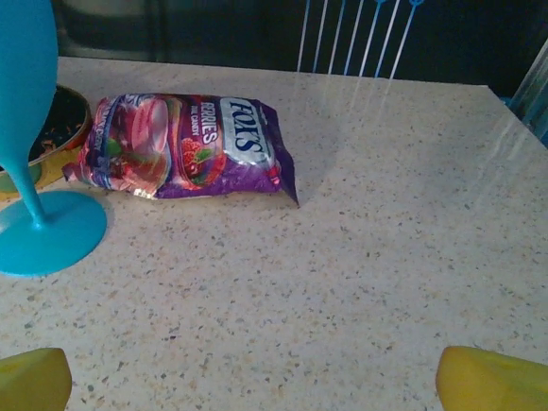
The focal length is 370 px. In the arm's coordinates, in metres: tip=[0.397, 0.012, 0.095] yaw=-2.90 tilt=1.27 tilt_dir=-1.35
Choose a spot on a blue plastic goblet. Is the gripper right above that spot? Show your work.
Blue plastic goblet: at (0, 94)
Where the gripper would land: below the picture
Offset right in the picture ≈ -0.104 m
Offset up in the picture ≈ 0.104 m
Picture right, in the arm's axes = (cos(yaw), sin(yaw)) = (cos(-2.90), sin(-2.90)) = (-0.971, -0.239)
Picture up, in the arm's axes = (-sin(yaw), cos(yaw)) = (0.239, -0.971)
Move = offset right × picture right + offset up × picture up = -0.104 × (-0.971, -0.239) + 0.104 × (0.239, -0.971) = (0.126, -0.076) m
Target = tip + move = (0.397, 0.012) + (0.126, -0.076) = (0.523, -0.064) m
Length of the move = √(0.126² + (-0.076)²) = 0.147 m
Lined up (within 0.02 m)? 0.147 ≥ 0.02, so no
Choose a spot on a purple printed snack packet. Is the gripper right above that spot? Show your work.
Purple printed snack packet: at (184, 146)
Where the gripper would land: below the picture
Offset right in the picture ≈ -0.043 m
Offset up in the picture ≈ 0.192 m
Picture right, in the arm's axes = (cos(yaw), sin(yaw)) = (cos(-2.90), sin(-2.90)) = (-0.971, -0.239)
Picture up, in the arm's axes = (-sin(yaw), cos(yaw)) = (0.239, -0.971)
Move = offset right × picture right + offset up × picture up = -0.043 × (-0.971, -0.239) + 0.192 × (0.239, -0.971) = (0.088, -0.176) m
Target = tip + move = (0.397, 0.012) + (0.088, -0.176) = (0.485, -0.164) m
Length of the move = √(0.088² + (-0.176)²) = 0.197 m
Lined up (within 0.02 m)? 0.197 ≥ 0.02, so no
